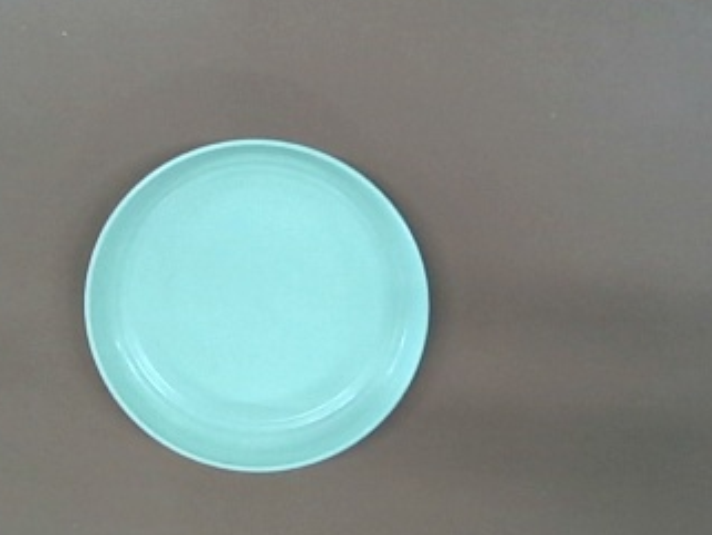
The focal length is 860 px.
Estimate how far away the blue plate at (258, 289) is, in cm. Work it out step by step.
Actual span ≈ 19.8 cm
Edges: (85, 306), (426, 306)
Apparent span = 426 − 85 = 341 px
Distance = focal length × actual span / apparent span = 860 × 19.8 / 341 = 49.9 cm
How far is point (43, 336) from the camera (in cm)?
53.0
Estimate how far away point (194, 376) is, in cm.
52.7
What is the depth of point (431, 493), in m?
0.543
